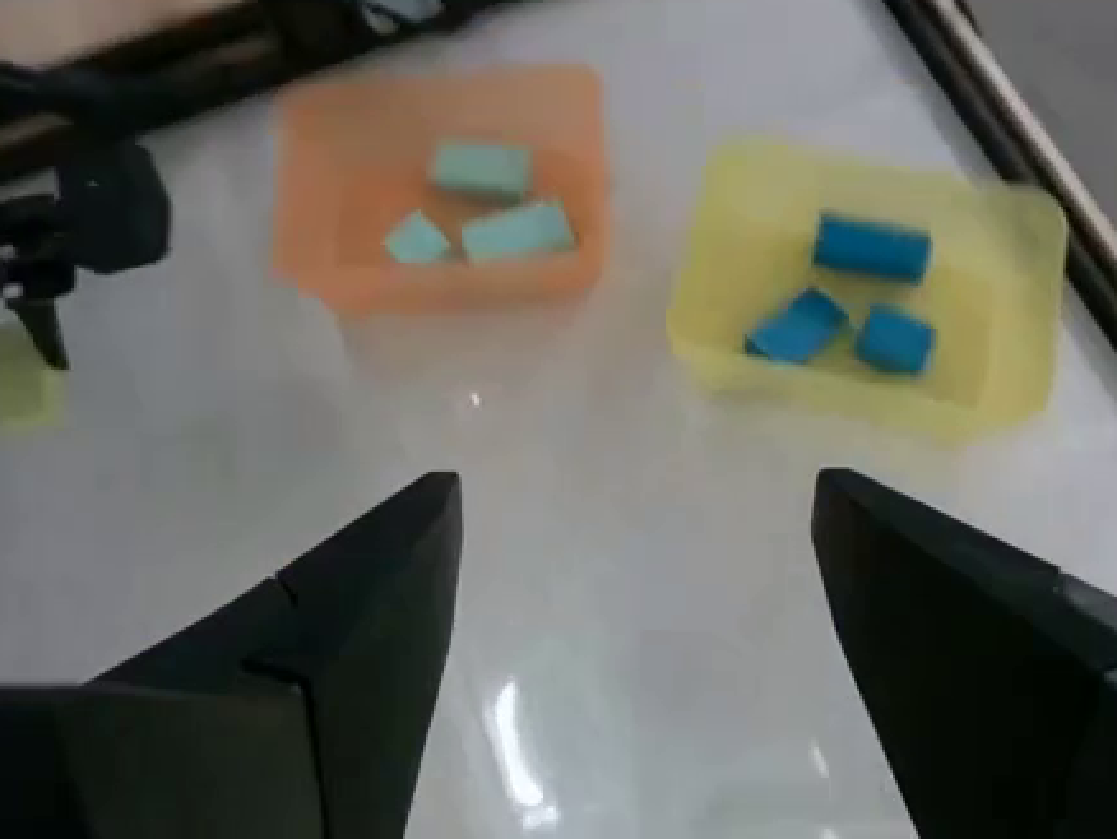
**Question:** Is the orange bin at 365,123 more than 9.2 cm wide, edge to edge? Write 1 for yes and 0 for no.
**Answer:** 1

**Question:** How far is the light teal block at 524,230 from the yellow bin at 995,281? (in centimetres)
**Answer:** Around 27.4 cm

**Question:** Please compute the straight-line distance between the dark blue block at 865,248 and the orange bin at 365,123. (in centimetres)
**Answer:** Around 30.8 cm

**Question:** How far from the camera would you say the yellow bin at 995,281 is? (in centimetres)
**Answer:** Around 47.6 cm

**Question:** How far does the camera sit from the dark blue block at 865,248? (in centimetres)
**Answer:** Around 46.3 cm

